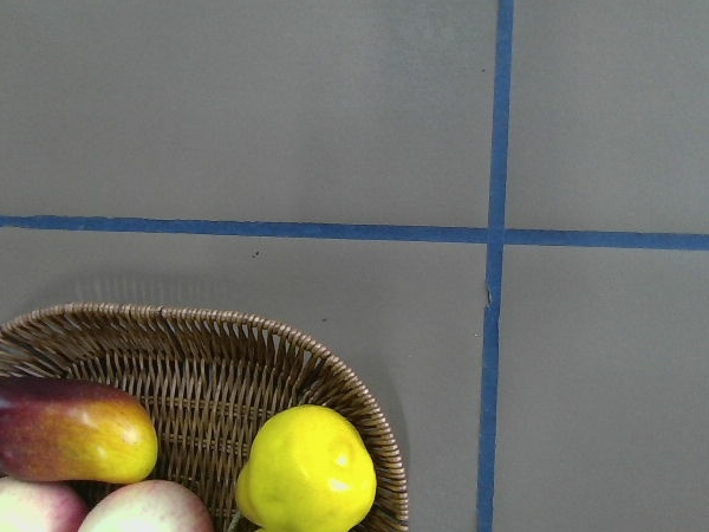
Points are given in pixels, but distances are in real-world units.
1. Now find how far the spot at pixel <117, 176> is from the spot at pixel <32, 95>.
About 0.091m
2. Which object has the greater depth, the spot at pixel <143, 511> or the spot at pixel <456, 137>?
The spot at pixel <456, 137>
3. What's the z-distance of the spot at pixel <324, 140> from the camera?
About 0.370m
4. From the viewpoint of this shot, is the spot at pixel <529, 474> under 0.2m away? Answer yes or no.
No
